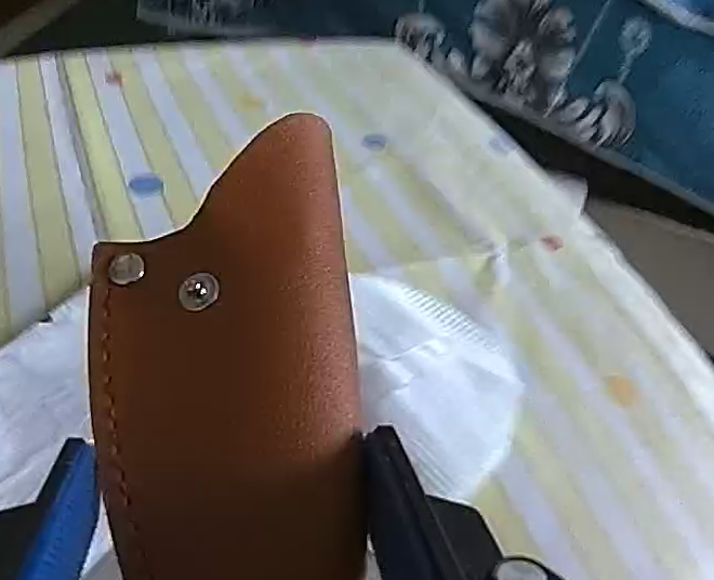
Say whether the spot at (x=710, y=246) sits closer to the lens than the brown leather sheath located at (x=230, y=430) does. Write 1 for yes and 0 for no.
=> 0
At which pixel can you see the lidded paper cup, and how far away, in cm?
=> I don't see any lidded paper cup in this image.
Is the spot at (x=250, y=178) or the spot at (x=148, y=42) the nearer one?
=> The closer one is the spot at (x=250, y=178).
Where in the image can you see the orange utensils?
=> I can't tell, because I don't see any orange utensils.
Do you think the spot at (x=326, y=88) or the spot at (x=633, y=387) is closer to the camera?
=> The spot at (x=633, y=387), it seems.
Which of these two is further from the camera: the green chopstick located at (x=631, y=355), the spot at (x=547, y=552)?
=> I can't find the green chopstick in this picture.
